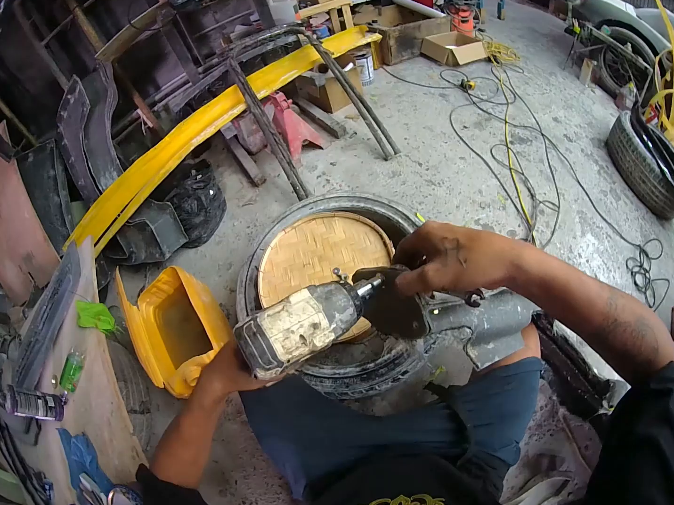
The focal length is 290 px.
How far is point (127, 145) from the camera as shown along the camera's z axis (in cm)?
145.7

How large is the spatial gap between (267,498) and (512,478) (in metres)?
0.832

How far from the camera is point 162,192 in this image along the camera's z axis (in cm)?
122.0

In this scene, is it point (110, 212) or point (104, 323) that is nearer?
point (104, 323)

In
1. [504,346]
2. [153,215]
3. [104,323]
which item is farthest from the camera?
[153,215]

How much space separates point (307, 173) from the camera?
4.257 ft

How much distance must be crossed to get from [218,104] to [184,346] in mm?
1017

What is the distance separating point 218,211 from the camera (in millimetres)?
1206

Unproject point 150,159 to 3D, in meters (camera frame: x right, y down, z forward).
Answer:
(-0.814, -0.424, 1.028)

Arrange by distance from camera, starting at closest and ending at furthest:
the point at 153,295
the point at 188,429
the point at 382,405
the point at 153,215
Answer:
the point at 188,429
the point at 382,405
the point at 153,295
the point at 153,215

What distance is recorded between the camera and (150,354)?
73.6 cm

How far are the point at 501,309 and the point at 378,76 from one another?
1.733 meters

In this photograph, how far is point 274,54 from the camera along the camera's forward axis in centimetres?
117.2

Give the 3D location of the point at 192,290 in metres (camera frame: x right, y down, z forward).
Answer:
(-0.472, 0.119, 0.855)

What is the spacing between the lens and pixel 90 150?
907 mm

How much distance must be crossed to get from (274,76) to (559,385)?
1.680 metres

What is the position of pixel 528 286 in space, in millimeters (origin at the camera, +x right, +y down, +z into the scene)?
(160, 26, 203)

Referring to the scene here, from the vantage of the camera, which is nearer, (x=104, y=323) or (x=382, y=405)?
(x=104, y=323)

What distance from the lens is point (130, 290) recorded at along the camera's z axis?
1.201 m

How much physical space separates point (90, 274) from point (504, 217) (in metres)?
1.478

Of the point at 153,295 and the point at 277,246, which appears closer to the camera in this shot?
the point at 277,246

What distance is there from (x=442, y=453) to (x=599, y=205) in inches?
53.07

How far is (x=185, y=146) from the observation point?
1.078 metres
